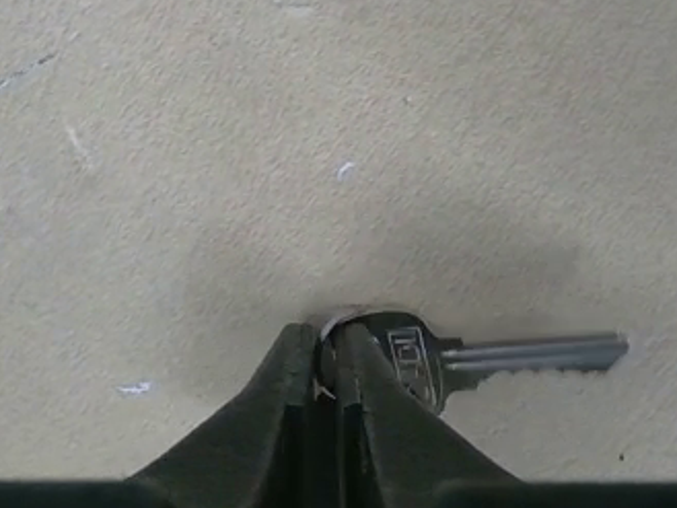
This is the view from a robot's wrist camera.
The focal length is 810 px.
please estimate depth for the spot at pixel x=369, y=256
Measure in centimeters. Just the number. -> 14.9
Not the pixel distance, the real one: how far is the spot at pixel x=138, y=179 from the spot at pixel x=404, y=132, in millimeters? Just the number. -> 47
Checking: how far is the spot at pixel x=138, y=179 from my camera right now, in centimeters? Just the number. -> 14.3
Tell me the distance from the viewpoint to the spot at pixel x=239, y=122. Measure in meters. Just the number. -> 0.140
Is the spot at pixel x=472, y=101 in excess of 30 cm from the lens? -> No.
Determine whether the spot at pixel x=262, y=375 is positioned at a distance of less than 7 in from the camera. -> Yes.
